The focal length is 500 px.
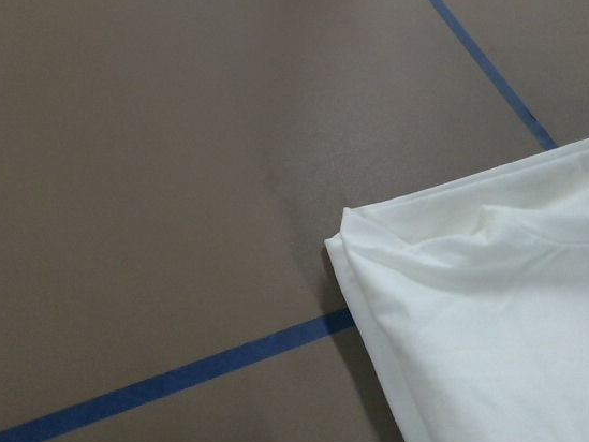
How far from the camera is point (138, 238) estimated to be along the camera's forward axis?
0.26 metres

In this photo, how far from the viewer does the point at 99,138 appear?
11.23 inches

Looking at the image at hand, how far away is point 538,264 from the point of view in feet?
0.89

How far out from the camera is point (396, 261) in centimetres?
26.3

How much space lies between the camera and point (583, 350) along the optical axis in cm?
25.1

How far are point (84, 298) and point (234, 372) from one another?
8.1 centimetres

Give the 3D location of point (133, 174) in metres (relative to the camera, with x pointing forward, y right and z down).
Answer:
(0.276, -0.090, -0.026)

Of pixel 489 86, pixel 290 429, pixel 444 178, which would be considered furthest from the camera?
pixel 489 86

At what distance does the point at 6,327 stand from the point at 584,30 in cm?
42.6

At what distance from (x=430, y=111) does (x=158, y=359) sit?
22.1 cm

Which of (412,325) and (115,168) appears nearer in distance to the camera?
(412,325)

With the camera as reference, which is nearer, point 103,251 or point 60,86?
point 103,251

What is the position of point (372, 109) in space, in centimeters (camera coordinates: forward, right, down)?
(31.7, 4.9, -7.0)

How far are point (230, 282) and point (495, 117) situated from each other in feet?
0.66

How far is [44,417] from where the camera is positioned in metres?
0.21

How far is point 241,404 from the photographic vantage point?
22.4 cm

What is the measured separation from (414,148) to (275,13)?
0.464 ft

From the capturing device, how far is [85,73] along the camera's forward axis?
1.008 feet

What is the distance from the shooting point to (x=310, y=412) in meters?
0.23

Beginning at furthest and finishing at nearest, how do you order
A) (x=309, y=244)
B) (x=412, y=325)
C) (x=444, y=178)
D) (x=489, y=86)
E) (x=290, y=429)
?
(x=489, y=86) > (x=444, y=178) > (x=309, y=244) > (x=412, y=325) > (x=290, y=429)

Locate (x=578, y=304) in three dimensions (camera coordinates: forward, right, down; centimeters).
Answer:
(26.3, 14.8, 4.3)

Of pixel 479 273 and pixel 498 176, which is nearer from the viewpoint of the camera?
pixel 479 273

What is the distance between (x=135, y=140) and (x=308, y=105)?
107 mm
